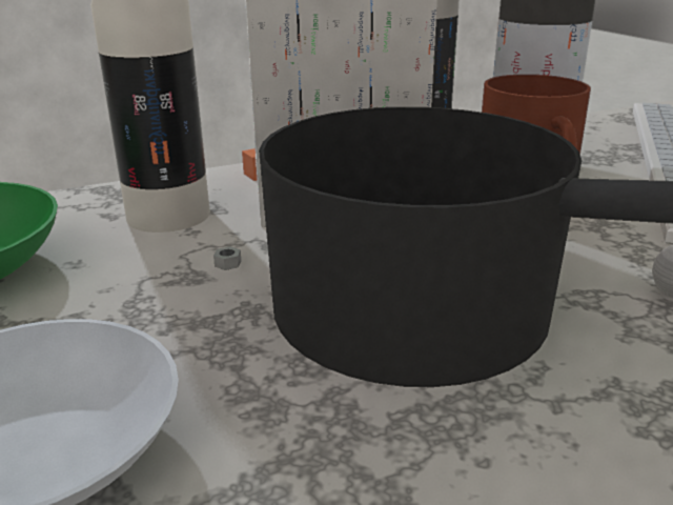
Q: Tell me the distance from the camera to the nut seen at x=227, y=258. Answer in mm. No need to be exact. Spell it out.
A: five hundred seventeen millimetres
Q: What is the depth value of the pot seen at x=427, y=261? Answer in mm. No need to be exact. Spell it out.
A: three hundred fifty millimetres
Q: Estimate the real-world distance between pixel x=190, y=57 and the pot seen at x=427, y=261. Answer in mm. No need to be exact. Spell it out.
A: three hundred seven millimetres
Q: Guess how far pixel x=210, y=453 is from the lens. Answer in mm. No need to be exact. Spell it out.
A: three hundred forty-two millimetres
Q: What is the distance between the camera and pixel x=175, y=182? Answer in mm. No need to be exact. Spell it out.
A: five hundred sixty-nine millimetres
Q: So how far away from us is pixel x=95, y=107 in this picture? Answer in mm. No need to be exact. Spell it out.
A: nine hundred eighty-eight millimetres
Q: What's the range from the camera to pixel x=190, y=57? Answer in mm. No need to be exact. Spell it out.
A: five hundred forty-seven millimetres
